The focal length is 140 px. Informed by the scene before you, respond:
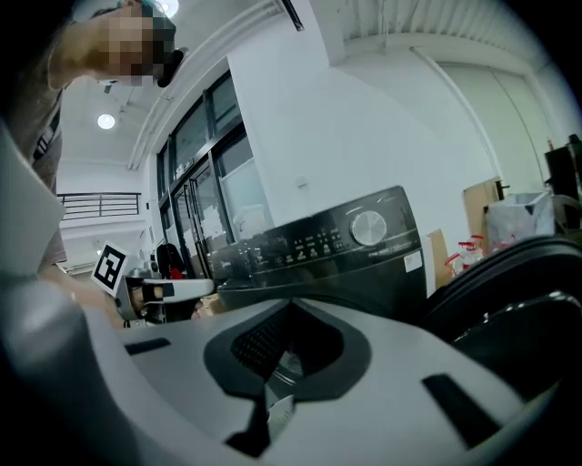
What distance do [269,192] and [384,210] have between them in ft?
3.89

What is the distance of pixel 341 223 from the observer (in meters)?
0.25

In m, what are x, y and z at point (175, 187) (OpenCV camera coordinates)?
(-2.562, -0.974, 2.433)

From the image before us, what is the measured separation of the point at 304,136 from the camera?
1.09 m

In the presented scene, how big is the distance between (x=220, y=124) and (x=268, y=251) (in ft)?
9.64

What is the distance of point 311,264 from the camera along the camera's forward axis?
27.5cm

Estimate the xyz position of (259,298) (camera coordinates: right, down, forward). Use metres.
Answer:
(-0.081, 0.176, 0.334)

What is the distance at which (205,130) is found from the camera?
213.1cm

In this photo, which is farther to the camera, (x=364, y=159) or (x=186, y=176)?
(x=186, y=176)

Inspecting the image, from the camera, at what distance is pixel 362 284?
0.805 ft

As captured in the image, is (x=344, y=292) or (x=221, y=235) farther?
(x=221, y=235)

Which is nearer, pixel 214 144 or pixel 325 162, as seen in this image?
pixel 325 162

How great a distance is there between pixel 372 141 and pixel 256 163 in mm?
1094

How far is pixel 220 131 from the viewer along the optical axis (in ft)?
5.83

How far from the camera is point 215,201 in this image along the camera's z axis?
2.04 metres

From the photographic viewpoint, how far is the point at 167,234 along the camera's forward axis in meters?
2.93

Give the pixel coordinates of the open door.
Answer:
[509, 292]

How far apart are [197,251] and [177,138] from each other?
319.7 centimetres
